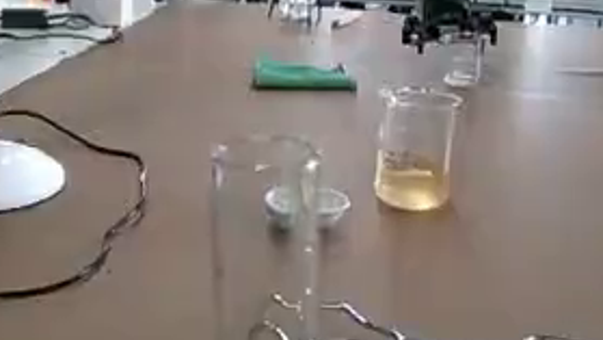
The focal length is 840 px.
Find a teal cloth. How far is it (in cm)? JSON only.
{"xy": [275, 74], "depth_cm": 120.6}
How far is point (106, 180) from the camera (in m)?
0.790
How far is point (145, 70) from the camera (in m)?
1.252
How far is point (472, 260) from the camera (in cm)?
66.2
